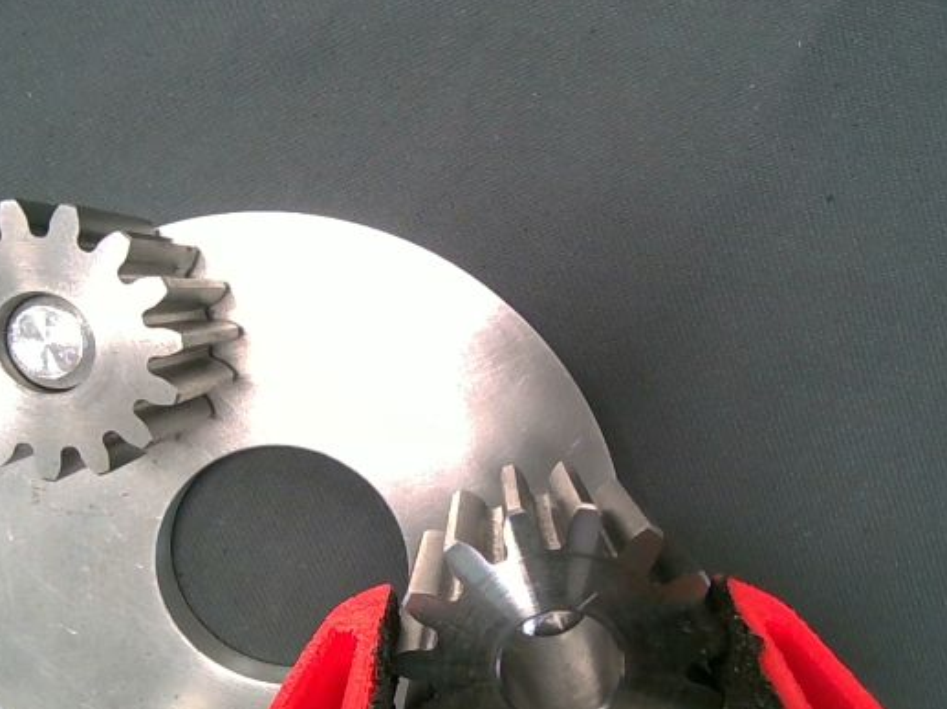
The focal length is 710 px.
Q: The bore at (46, 343) — how wide is it in reality?
A: approx. 1.2 centimetres
